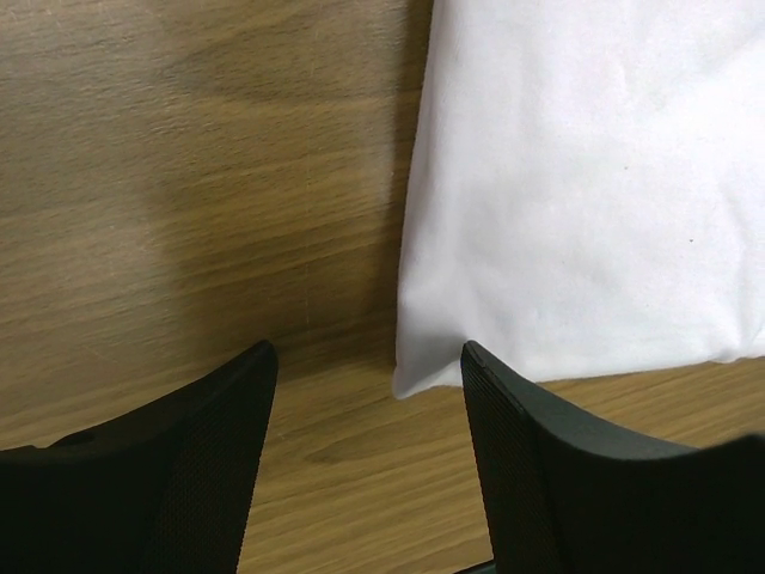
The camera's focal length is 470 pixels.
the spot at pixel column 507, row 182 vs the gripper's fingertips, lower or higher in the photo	higher
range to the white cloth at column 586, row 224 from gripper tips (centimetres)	8
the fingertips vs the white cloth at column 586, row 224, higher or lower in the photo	lower
